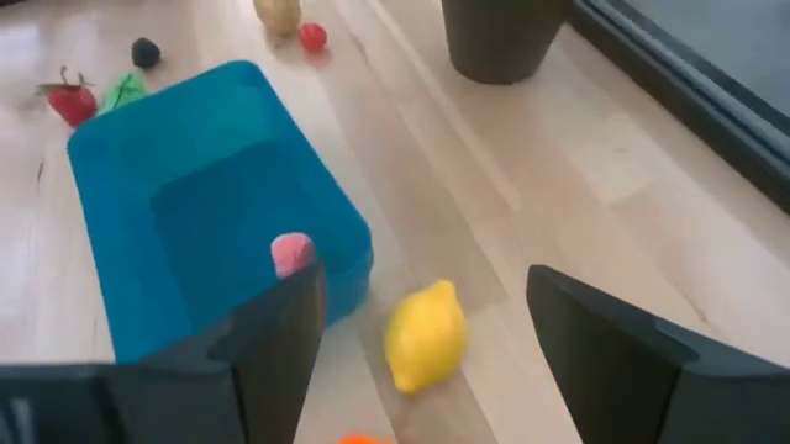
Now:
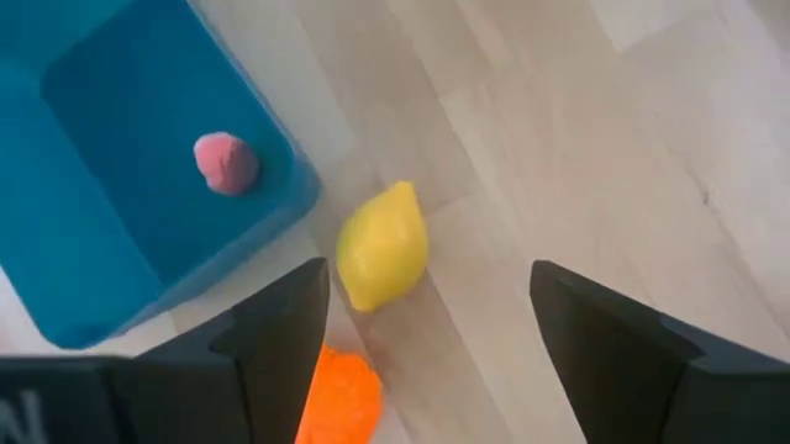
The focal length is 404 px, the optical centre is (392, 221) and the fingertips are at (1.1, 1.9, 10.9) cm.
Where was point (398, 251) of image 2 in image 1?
[440, 335]
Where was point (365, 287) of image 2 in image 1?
[408, 365]
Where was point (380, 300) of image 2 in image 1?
[422, 380]
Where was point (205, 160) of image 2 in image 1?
[280, 253]
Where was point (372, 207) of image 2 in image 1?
[417, 298]
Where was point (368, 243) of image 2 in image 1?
[414, 326]
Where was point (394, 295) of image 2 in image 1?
[432, 380]
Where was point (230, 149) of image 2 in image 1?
[303, 245]
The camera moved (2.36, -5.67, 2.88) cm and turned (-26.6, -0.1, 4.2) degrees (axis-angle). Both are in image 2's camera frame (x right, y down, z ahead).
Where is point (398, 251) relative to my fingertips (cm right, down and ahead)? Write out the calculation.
In image 1: (440, 335)
Lens distortion: small
Without the rotation = (440, 335) rotated by (26.6, 0.1, -4.2) degrees = (441, 140)
Disparity in y = 140 - 251 = -111 px
Pixels from centre = 140 - 221 = -81 px
Depth = (focal length * move down - pixels from centre * move ahead) / disparity = (404 * (-5.67) - (-81) * 2.88) / (-111) = (-2290.68 - (-233.28)) / (-111) = -2057.4 / (-111) = 18.5 cm
Right of the camera = (x - centre x) * depth / focal length = (398 - 392) * 18.5 / 404 = 0.3 cm
Down from the camera = (y - centre y) * depth / focal length = (251 - 221) * 18.5 / 404 = 1.4 cm
From the fingertips = (right, down, depth) - fingertips = (0.3, 1.4, 18.5) - (1.1, 1.9, 10.9) = (-0.8, -0.5, 7.6) cm
Between the fingers? no
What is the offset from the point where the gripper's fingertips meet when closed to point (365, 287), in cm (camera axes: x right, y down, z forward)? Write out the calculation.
In image 1: (408, 365)
Lens distortion: small
Without the rotation = (408, 365) rotated by (26.6, 0.1, -4.2) degrees = (411, 170)
Disparity in y = 170 - 287 = -117 px
Pixels from centre = 170 - 221 = -51 px
Depth = (focal length * move down - pixels from centre * move ahead) / disparity = (404 * (-5.67) - (-51) * 2.88) / (-117) = (-2290.68 - (-146.88)) / (-117) = -2143.8 / (-117) = 18.3 cm
Right of the camera = (x - centre x) * depth / focal length = (365 - 392) * 18.3 / 404 = -1.2 cm
Down from the camera = (y - centre y) * depth / focal length = (287 - 221) * 18.3 / 404 = 3.0 cm
From the fingertips = (right, down, depth) - fingertips = (-1.2, 3.0, 18.3) - (1.1, 1.9, 10.9) = (-2.3, 1.1, 7.4) cm
Between the fingers? no
